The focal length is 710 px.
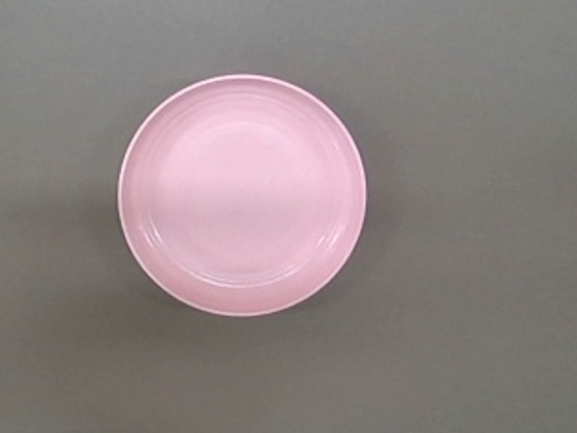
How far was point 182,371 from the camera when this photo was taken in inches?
24.50

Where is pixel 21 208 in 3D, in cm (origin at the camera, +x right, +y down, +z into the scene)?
(-22.2, -0.7, 57.2)

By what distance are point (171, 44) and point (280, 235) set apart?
7.06 inches

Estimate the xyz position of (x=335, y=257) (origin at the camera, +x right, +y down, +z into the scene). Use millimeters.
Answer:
(37, 33, 591)

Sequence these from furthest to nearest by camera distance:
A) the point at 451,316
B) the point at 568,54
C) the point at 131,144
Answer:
the point at 451,316, the point at 568,54, the point at 131,144

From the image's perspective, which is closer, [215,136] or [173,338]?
[215,136]

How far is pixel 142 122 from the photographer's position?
1.865 ft

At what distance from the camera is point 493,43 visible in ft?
1.923

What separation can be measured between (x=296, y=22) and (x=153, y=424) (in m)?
0.368

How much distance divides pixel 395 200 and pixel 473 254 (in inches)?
3.25

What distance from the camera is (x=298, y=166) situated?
1.916ft

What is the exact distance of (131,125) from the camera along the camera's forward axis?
0.568 meters

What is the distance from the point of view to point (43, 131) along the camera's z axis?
0.560 m

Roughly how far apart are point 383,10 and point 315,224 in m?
0.181

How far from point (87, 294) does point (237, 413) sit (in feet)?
0.560

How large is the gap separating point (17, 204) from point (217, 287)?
0.180m

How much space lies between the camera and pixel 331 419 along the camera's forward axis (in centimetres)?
64.9

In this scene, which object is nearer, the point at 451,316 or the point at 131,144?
the point at 131,144

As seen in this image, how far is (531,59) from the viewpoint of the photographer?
59.3cm

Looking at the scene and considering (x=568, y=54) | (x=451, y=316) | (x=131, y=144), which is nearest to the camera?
(x=131, y=144)

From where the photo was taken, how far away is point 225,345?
0.622 m

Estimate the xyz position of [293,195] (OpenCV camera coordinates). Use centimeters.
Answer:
(0.3, -1.8, 59.0)
